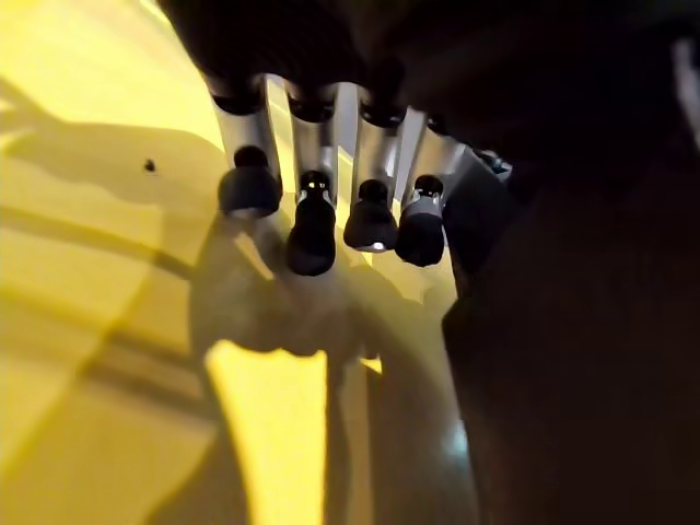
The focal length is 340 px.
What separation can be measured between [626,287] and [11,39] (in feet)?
0.488

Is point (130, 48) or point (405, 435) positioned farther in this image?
point (130, 48)

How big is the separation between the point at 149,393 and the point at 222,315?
0.077ft

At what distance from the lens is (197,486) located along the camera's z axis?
6.8 centimetres

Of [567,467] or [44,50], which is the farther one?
[44,50]

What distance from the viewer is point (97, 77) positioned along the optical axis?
10.2 centimetres

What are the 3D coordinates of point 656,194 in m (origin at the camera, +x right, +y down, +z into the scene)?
(0.037, -0.011, 0.043)

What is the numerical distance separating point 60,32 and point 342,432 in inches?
5.50

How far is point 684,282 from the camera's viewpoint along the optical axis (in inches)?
2.05

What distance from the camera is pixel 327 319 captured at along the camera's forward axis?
92 mm

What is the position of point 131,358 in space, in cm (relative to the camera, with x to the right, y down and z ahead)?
(-4.7, 1.6, 7.1)

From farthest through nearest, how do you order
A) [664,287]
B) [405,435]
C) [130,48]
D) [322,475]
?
[130,48] → [405,435] → [322,475] → [664,287]

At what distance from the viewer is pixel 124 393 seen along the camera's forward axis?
6.7 cm

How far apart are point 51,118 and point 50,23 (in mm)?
42

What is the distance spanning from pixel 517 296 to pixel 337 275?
0.195ft

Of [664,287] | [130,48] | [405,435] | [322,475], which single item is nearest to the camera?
[664,287]

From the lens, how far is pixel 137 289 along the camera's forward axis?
78mm

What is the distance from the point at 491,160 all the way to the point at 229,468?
0.096m

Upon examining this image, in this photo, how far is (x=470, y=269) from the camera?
8.0cm

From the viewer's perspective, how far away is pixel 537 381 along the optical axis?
0.054 m

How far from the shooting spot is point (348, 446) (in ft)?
0.235

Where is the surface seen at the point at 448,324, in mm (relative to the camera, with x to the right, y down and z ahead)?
(20, 9, 76)

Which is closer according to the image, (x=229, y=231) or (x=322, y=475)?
(x=322, y=475)
